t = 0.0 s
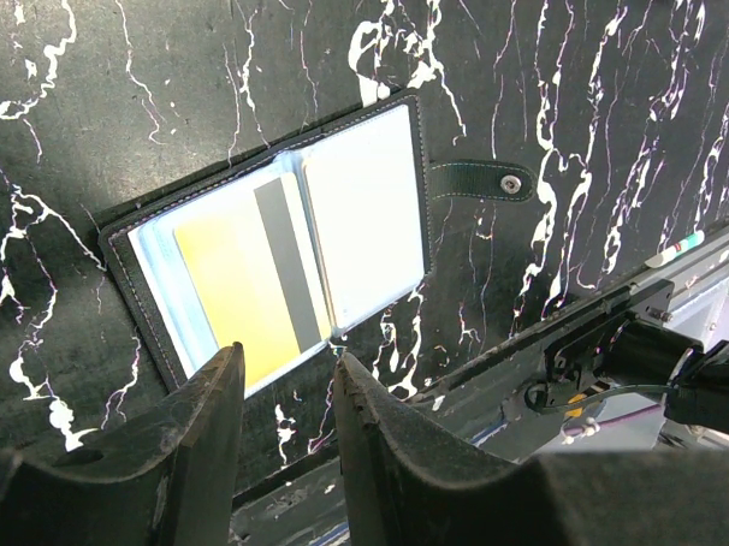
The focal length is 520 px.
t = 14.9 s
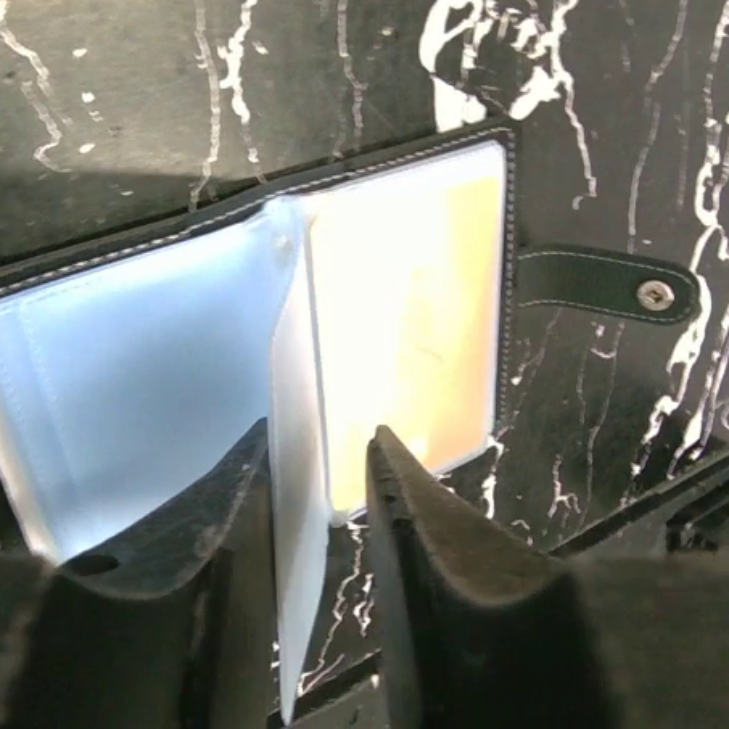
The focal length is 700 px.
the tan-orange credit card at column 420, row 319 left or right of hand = right
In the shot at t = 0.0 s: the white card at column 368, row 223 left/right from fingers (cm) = right: 3.7
